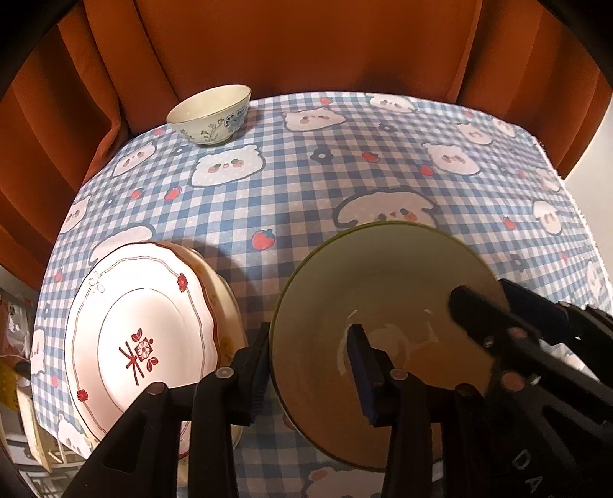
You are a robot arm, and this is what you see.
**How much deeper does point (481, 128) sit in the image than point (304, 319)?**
24.5 centimetres

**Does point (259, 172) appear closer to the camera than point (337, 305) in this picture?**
nope

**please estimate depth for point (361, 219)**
23.4 centimetres

